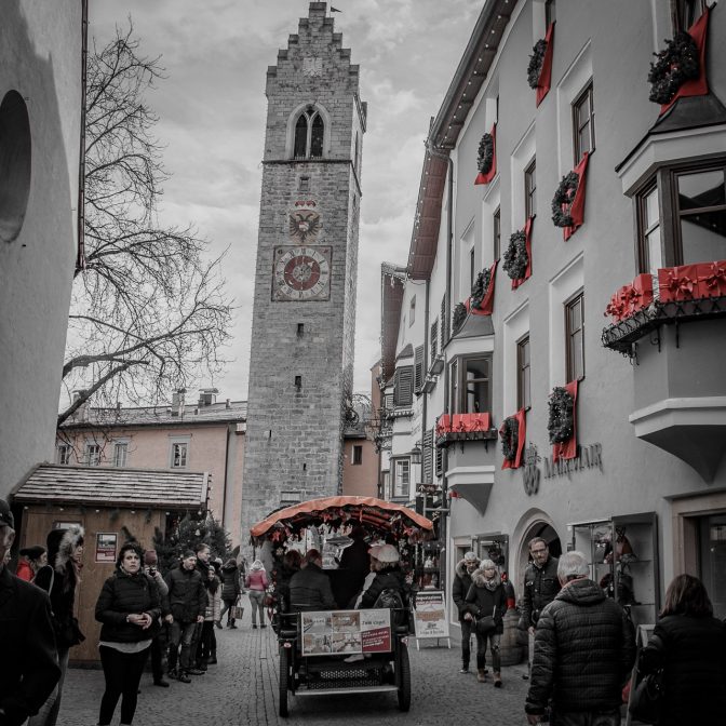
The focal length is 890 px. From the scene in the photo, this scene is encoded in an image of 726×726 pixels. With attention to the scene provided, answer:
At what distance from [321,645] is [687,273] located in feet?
19.3

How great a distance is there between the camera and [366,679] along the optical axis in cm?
1082

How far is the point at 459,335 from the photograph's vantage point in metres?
19.0

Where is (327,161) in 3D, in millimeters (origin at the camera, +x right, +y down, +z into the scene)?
(-1891, -10853, 48156)

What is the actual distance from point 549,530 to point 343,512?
5.52m

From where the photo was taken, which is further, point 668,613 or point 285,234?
point 285,234

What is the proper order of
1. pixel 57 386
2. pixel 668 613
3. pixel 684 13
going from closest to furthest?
pixel 668 613, pixel 684 13, pixel 57 386

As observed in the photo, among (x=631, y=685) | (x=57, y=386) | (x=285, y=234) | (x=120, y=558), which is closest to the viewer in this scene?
(x=631, y=685)

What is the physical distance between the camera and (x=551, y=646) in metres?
5.83

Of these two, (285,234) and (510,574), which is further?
(285,234)

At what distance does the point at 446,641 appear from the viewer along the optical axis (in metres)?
18.3

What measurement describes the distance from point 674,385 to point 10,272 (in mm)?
9538

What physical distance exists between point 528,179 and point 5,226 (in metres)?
9.63

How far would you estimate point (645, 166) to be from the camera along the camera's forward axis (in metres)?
9.95

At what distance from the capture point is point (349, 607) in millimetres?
12703

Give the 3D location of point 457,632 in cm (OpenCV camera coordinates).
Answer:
(214, 610, 2022)

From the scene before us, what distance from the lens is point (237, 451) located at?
52.7 meters

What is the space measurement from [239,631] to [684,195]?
54.4ft

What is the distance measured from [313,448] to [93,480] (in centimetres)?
2919

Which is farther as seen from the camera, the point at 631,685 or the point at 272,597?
the point at 272,597

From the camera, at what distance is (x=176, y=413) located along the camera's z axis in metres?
55.9

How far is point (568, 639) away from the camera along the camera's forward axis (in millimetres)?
5848

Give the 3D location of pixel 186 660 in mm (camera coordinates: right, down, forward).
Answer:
(-2650, 4466, 13414)
